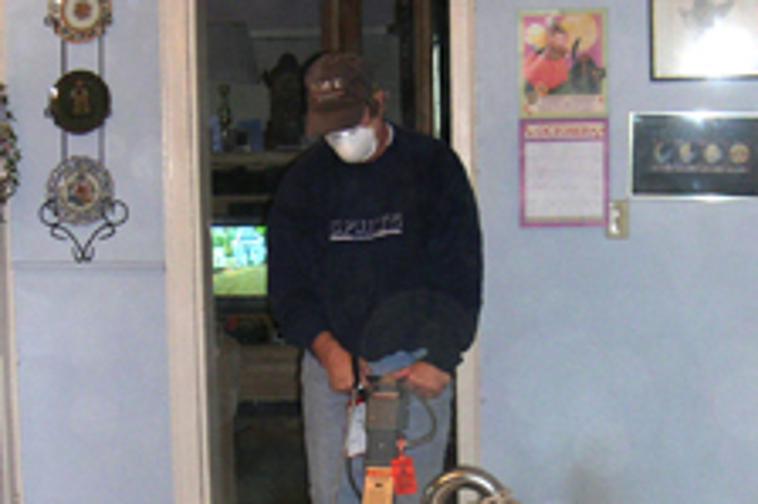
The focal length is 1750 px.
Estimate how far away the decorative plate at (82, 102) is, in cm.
539.1
